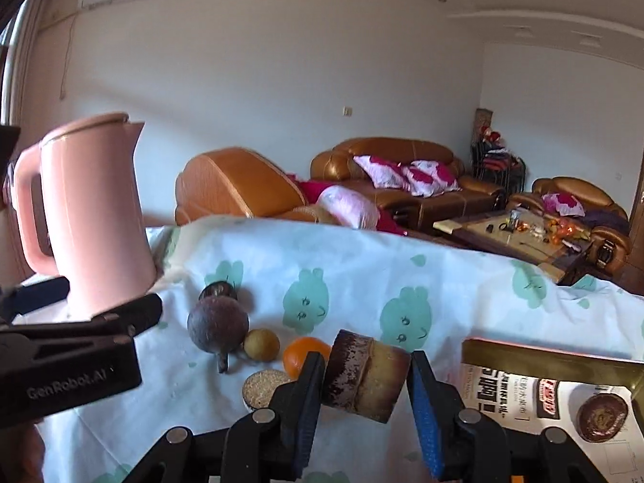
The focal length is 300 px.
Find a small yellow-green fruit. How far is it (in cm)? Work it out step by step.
Location: (262, 343)
Edge pixels: (261, 328), (261, 361)
Span in pixels = 361 − 328 = 33 px
Actual span ≈ 2.5 cm
Depth = focal length × actual span ÷ span in pixels = 300 × 2.5 ÷ 33 = 22.7 cm
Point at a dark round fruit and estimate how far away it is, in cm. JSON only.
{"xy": [219, 287], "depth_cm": 26.3}
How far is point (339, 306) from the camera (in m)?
0.267
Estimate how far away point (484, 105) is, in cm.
375.9
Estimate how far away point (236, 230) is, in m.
0.309
